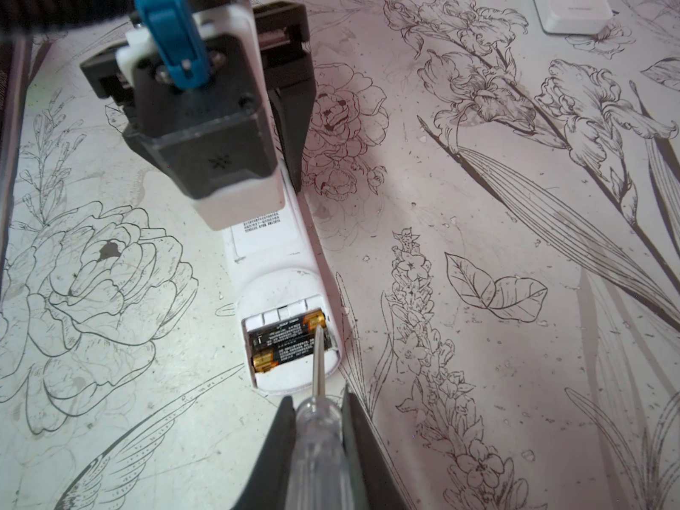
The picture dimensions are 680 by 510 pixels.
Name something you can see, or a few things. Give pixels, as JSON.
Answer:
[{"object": "clear-handled screwdriver", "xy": [316, 445]}]

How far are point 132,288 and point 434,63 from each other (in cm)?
30.9

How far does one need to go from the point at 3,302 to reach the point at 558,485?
348mm

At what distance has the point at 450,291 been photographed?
19.5cm

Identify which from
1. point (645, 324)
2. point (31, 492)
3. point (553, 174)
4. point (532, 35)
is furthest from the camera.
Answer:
point (532, 35)

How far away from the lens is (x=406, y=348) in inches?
7.12

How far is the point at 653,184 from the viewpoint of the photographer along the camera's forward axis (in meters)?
0.23

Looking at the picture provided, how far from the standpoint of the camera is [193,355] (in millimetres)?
171

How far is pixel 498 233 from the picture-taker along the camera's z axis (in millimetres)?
213

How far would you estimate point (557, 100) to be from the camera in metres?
0.26

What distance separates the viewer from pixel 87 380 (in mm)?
162

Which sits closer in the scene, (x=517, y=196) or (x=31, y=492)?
(x=31, y=492)

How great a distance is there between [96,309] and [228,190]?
165mm

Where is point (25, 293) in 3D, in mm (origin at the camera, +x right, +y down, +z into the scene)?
(-213, 25, 178)

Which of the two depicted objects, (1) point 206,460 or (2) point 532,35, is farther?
(2) point 532,35

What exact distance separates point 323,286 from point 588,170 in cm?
22.4

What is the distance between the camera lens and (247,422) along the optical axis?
0.529 feet

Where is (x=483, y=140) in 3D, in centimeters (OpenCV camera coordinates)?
(11.5, -8.7, 24.2)
